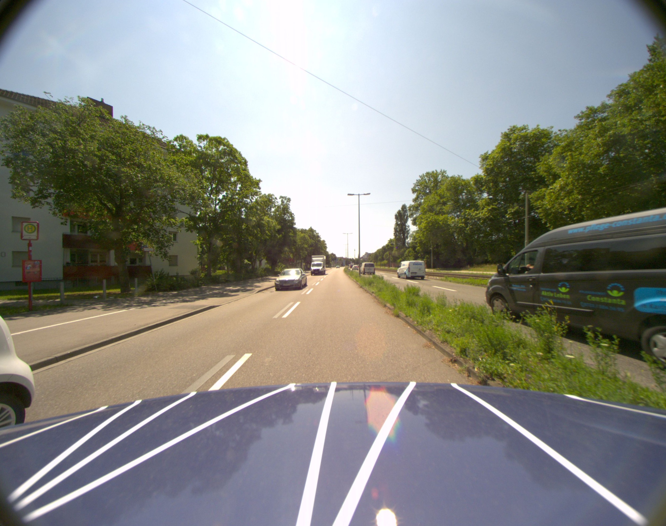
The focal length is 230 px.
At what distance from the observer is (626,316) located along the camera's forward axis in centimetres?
357

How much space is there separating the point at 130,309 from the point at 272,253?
2806cm

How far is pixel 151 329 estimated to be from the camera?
6.38 m

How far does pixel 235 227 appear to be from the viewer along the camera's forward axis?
76.3ft

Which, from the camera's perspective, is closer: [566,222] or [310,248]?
[566,222]

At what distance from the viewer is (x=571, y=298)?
4.44 m

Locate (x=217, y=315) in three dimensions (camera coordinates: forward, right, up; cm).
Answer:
(865, -432, -182)

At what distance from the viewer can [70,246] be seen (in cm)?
1973

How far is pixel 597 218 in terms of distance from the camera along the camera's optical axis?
73.3ft

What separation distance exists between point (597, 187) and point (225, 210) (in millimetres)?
34134

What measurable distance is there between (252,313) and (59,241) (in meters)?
22.9

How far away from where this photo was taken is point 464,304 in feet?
30.7

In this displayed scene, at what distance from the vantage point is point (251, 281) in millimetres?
24169

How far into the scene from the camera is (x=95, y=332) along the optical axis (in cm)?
608

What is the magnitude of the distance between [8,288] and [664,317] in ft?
106

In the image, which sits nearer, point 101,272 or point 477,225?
point 101,272

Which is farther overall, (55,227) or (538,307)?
(55,227)

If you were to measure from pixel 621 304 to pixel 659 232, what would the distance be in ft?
3.77

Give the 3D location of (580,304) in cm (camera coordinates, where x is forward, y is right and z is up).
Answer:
(429, 452, -71)

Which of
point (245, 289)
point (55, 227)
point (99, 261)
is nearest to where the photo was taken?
point (245, 289)

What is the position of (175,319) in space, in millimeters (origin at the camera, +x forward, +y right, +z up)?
(7446, -5069, -1716)

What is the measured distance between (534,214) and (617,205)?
18.5 metres

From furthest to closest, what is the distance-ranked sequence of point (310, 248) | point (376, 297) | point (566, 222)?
point (310, 248), point (566, 222), point (376, 297)
